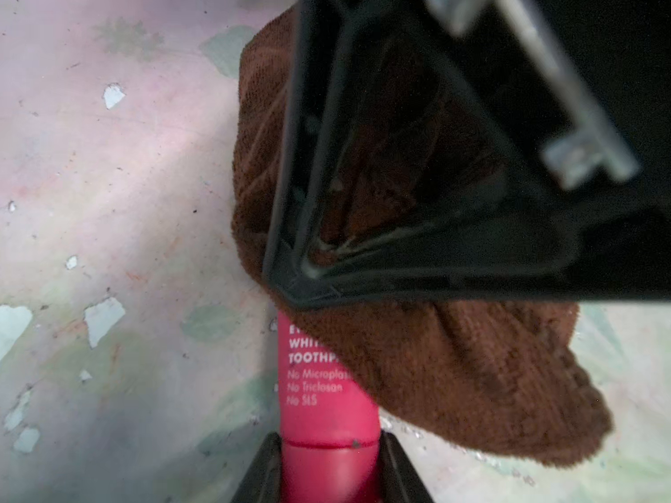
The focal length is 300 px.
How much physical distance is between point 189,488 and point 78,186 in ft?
0.369

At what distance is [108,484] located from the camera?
0.088m

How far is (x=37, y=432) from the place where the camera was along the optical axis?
0.092 meters

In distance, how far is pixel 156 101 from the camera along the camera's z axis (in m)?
0.131

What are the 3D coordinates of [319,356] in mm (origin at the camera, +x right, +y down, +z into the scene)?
(-5, 28, 85)

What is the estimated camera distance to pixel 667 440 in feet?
0.333

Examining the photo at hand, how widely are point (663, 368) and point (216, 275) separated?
165 mm

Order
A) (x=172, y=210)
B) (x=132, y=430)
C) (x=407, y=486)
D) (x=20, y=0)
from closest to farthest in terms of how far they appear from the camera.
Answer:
(x=407, y=486) < (x=132, y=430) < (x=172, y=210) < (x=20, y=0)

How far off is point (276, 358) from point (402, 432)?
0.156 ft

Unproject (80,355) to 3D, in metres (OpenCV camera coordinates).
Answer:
(-0.088, 0.033, 0.099)

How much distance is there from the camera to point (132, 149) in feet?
0.405

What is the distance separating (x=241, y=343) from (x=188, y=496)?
0.147 feet

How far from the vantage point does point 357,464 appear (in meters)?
0.078

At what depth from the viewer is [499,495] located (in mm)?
93

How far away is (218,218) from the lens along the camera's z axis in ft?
0.380

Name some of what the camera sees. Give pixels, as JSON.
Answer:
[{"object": "brown terry cloth", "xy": [465, 375]}]

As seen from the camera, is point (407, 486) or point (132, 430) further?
point (132, 430)

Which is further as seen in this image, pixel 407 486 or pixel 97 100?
pixel 97 100
